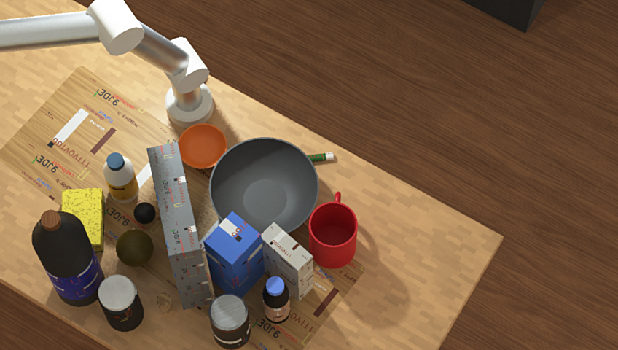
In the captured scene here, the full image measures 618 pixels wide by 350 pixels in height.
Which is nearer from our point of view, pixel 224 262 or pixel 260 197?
pixel 224 262

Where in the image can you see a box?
[287, 261]

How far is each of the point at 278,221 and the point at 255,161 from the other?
0.121 m

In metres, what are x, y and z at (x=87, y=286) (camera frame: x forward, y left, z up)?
(2.370, 0.380, -0.190)

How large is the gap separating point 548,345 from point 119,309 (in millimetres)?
1337

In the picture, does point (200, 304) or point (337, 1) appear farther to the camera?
point (337, 1)

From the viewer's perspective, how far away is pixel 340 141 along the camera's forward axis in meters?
3.514

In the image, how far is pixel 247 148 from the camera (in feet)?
8.267

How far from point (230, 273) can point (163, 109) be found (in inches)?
16.74

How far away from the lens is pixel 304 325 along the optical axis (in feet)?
7.976

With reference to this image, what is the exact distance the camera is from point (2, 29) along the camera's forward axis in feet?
7.211

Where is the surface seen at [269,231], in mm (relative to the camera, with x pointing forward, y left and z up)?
(2326, 67, -95)

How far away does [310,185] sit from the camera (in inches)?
98.53

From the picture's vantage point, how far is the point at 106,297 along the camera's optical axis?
231.7 centimetres

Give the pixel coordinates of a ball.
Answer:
[134,248]

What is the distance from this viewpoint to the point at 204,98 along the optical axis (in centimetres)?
257.0

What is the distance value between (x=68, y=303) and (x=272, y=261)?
0.376 metres

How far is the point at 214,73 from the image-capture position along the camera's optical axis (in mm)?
3594

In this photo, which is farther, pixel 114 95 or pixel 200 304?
pixel 114 95
